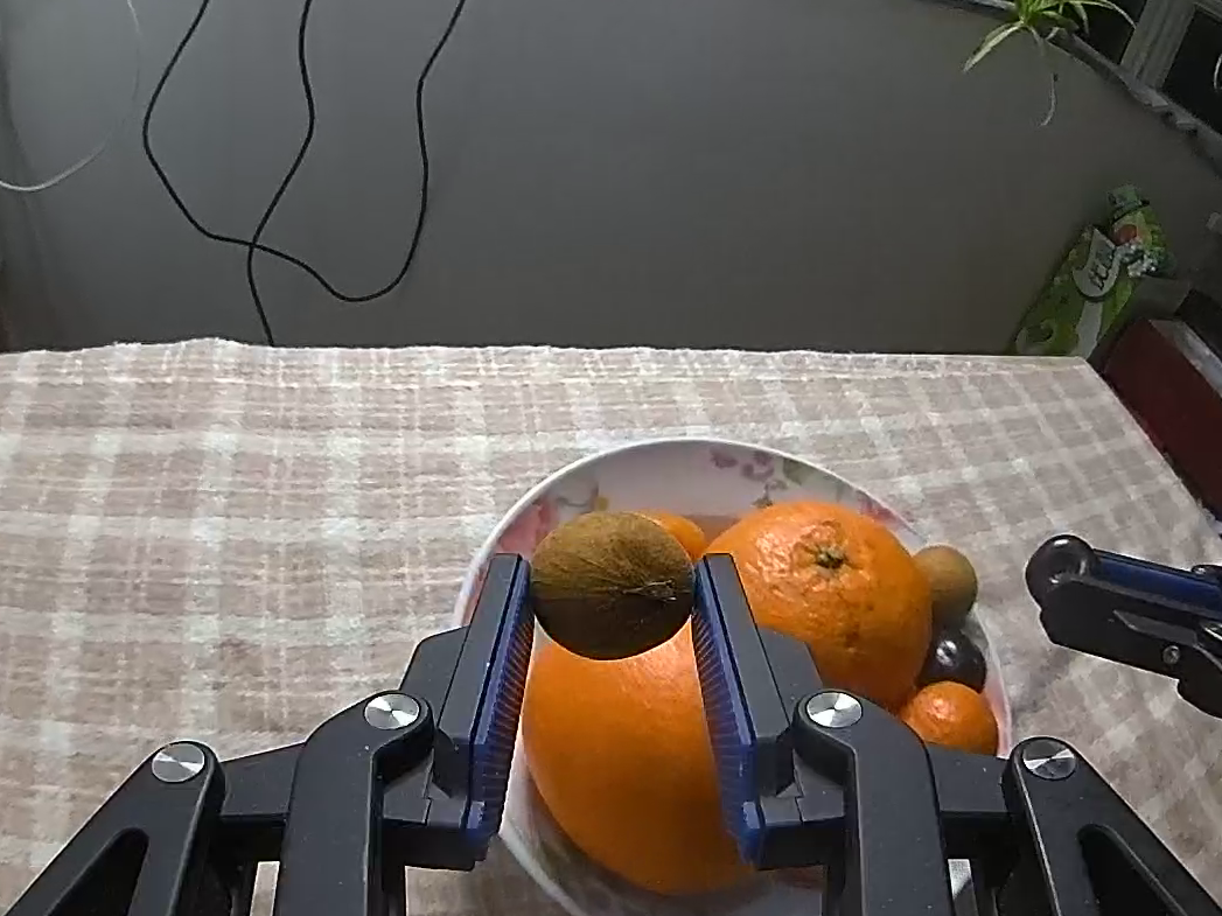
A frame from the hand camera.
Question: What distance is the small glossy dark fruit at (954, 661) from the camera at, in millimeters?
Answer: about 195 millimeters

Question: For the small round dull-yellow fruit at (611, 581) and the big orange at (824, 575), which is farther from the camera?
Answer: the big orange

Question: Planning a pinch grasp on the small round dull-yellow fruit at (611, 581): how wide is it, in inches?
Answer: about 1.0 inches

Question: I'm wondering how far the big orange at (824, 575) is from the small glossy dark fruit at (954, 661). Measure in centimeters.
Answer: about 6.1 centimeters

